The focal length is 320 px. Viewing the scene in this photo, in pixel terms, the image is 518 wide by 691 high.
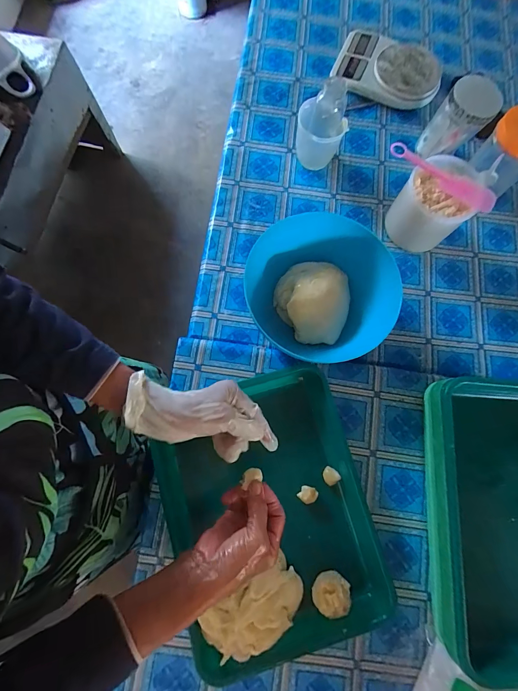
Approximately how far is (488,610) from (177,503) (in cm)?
45.9

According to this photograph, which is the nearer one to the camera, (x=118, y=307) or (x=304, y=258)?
(x=304, y=258)

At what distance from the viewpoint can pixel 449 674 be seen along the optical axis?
41.4cm

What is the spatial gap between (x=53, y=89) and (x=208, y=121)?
61.6 cm

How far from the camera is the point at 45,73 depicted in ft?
3.42

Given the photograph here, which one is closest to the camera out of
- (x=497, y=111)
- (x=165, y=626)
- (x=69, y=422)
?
(x=165, y=626)

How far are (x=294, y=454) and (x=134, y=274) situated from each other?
1158 mm

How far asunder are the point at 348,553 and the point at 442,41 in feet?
3.53

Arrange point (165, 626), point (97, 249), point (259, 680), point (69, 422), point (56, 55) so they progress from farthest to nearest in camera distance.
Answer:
point (97, 249) > point (56, 55) > point (259, 680) > point (69, 422) > point (165, 626)

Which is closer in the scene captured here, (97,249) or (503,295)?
(503,295)

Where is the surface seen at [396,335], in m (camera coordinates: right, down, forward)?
(0.255, -0.018, 0.589)

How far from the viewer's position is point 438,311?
23.65 inches

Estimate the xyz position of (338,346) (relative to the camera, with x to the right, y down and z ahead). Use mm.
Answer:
(136, 2, 544)

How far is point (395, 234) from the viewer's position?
60.6 cm

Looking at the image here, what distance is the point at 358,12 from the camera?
0.73 meters

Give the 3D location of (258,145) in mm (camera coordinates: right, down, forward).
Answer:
(-1, -417, 662)

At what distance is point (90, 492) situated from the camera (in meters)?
0.35

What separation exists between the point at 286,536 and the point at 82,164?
1.59 metres

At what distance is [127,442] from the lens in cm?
46.6

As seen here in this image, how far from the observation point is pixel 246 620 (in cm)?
39.7

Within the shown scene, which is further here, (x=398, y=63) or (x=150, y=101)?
(x=150, y=101)

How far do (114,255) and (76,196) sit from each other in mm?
279

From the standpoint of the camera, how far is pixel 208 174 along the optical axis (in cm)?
142.3
